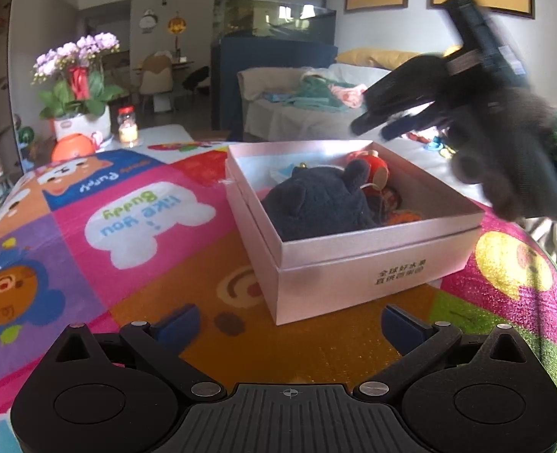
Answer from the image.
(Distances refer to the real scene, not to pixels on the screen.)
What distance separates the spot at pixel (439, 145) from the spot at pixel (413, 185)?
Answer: 78.7 cm.
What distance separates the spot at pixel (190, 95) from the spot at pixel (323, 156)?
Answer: 422.2 cm.
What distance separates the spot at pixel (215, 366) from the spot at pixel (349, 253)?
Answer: 11.1 cm.
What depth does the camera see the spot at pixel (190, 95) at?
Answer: 384.4 cm.
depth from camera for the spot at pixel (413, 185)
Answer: 30.2 cm.
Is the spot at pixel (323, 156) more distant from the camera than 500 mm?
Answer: No.
